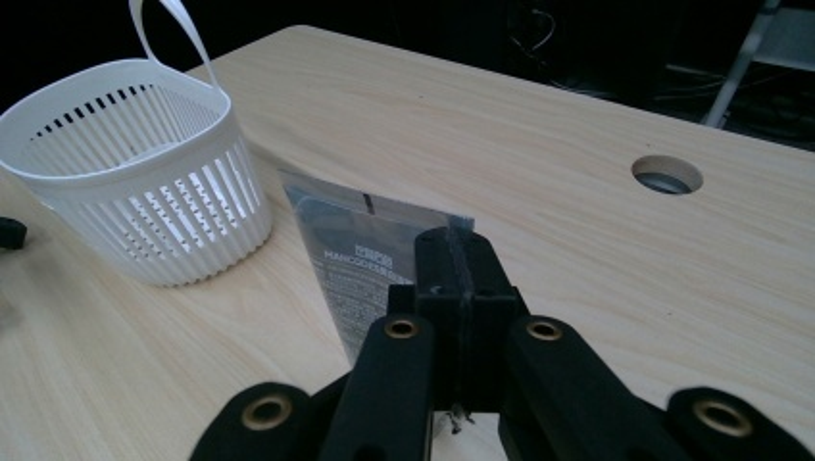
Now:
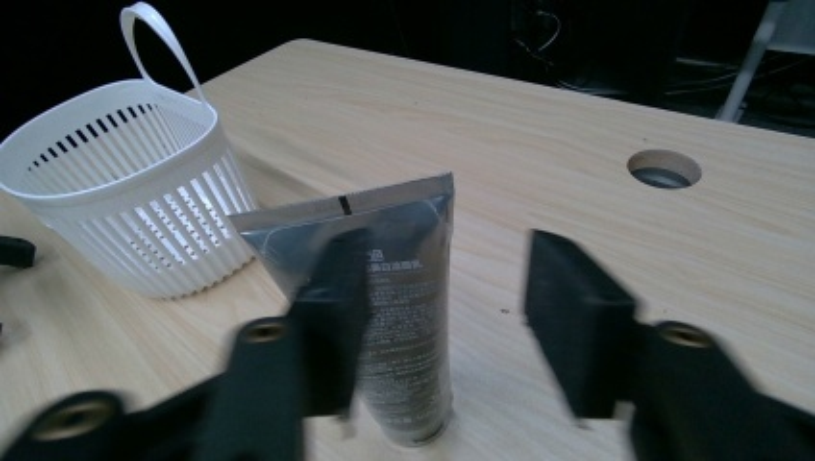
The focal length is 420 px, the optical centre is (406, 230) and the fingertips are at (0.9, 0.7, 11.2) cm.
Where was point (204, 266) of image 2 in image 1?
[210, 254]
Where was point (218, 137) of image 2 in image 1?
[231, 124]
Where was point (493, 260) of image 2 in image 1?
[502, 258]
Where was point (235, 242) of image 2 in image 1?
[242, 232]
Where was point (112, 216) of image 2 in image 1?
[120, 200]
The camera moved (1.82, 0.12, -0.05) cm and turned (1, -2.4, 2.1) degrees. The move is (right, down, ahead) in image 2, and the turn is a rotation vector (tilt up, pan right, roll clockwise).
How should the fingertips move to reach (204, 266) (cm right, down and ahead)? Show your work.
In image 1: (210, 254)
Lens distortion: small
Without the rotation = (210, 254) rotated by (-1, 2.4, -2.1) degrees = (232, 268)
Parallax in x = 232 - 204 = 28 px
Pixels from centre = 232 - 406 = -174 px
Depth = (focal length × move right - pixels from centre × move ahead) / parallax = (420 × 1.82 - (-174) × (-0.05)) / 28 = (764.4 - 8.7) / 28 = 755.7 / 28 = 27.0 cm
Right of the camera = (x - centre x) × depth / focal length = (204 - 406) × 27.0 / 420 = -13.0 cm
Down from the camera = (y - centre y) × depth / focal length = (266 - 230) × 27.0 / 420 = 2.3 cm
Offset = (right, down, depth) - fingertips = (-13.0, 2.3, 27.0) - (0.9, 0.7, 11.2) = (-13.9, 1.6, 15.8) cm
Is that point where the fingertips would close? no
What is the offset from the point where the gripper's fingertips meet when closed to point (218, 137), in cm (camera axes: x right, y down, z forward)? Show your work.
In image 1: (231, 124)
Lens distortion: small
Without the rotation = (231, 124) rotated by (-1, 2.4, -2.1) degrees = (248, 139)
Parallax in x = 248 - 218 = 30 px
Pixels from centre = 248 - 406 = -158 px
Depth = (focal length × move right - pixels from centre × move ahead) / parallax = (420 × 1.82 - (-158) × (-0.05)) / 30 = (764.4 - 7.9) / 30 = 756.5 / 30 = 25.2 cm
Right of the camera = (x - centre x) × depth / focal length = (218 - 406) × 25.2 / 420 = -11.3 cm
Down from the camera = (y - centre y) × depth / focal length = (137 - 230) × 25.2 / 420 = -5.6 cm
Offset = (right, down, depth) - fingertips = (-11.3, -5.6, 25.2) - (0.9, 0.7, 11.2) = (-12.2, -6.3, 14.0) cm
Is that point where the fingertips would close? no
